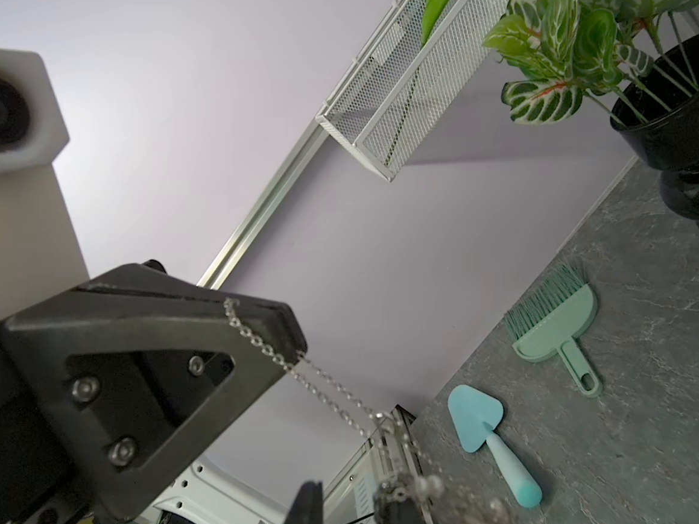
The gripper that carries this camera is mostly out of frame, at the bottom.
- Which way and how far, horizontally and vertically, to line the fingers up with the plant at (564, 34)?
- right 16.2 cm, up 10.4 cm
- From the fingertips, how far forward (along the gripper axis) is the plant at (564, 34)?
- approximately 29.3 cm
